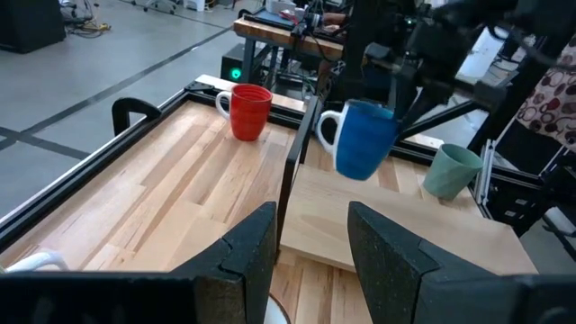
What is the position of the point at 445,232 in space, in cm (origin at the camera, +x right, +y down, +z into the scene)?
(25.8, 11.3, 48.2)

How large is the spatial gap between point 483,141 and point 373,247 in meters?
0.74

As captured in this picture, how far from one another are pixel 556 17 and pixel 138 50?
12.159 feet

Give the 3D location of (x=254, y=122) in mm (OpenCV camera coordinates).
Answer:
(-76, -89, 627)

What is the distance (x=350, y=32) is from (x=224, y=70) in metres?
1.78

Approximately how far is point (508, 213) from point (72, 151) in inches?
85.04

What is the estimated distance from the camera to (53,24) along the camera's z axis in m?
2.86

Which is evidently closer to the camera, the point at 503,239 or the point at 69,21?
the point at 503,239

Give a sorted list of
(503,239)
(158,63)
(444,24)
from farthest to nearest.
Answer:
(158,63), (503,239), (444,24)

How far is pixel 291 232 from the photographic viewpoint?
1.351 feet

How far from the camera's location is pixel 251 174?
0.57 meters

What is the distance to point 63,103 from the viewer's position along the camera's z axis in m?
2.15

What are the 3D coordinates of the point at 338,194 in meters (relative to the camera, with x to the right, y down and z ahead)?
(0.084, 0.052, 0.503)

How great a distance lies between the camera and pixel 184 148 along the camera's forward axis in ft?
1.93

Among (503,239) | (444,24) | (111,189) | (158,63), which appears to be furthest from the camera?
(158,63)

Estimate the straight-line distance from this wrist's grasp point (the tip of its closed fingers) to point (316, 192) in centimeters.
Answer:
38.8

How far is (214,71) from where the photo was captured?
3.23 metres

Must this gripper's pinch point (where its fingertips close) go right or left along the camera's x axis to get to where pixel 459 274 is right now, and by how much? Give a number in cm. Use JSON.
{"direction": "right", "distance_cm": 2.4}

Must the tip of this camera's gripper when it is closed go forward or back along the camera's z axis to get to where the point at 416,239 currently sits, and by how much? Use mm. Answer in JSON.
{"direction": "back", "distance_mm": 35}

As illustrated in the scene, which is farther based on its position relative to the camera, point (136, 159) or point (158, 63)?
point (158, 63)

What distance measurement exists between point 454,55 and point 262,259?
0.37 meters

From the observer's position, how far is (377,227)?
0.08m

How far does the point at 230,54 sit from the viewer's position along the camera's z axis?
2.21 meters

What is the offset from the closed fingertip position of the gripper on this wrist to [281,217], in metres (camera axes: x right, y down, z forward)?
(-0.022, 0.053, 0.291)

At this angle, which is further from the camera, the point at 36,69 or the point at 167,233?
the point at 36,69

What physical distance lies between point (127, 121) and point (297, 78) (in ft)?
7.50

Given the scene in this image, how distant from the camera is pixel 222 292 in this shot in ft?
0.14
